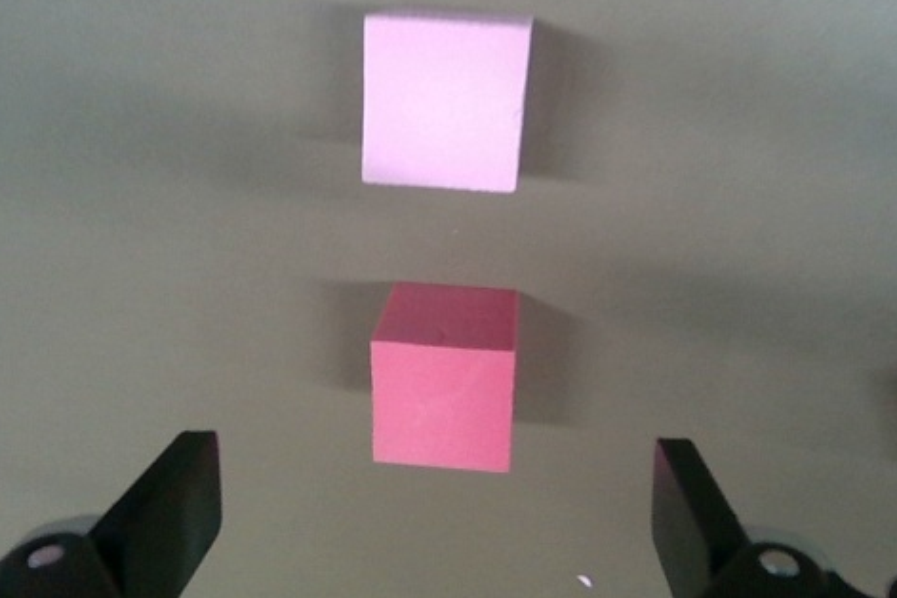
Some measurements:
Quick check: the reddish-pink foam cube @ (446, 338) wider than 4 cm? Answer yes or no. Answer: yes
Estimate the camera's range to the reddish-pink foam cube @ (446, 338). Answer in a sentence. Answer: The distance between the camera and the reddish-pink foam cube @ (446, 338) comes out to 30.9 cm.
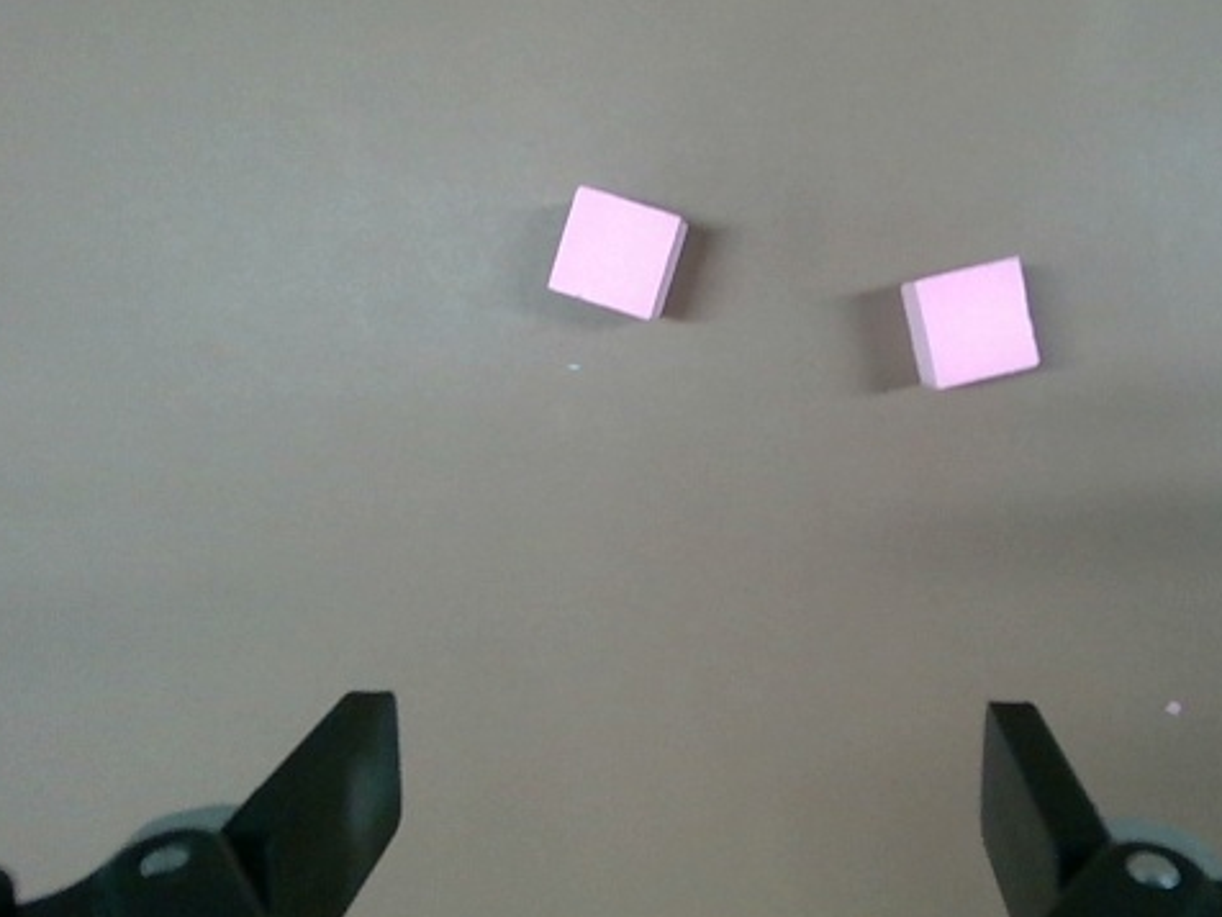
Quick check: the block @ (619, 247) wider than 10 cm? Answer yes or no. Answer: no
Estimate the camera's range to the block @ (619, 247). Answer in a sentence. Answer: The distance between the camera and the block @ (619, 247) comes out to 55.3 cm.
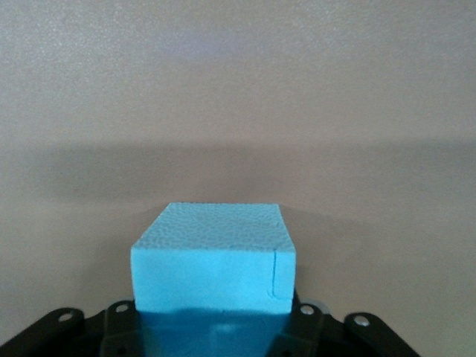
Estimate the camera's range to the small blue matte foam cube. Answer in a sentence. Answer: The distance between the camera and the small blue matte foam cube comes out to 10.3 cm.
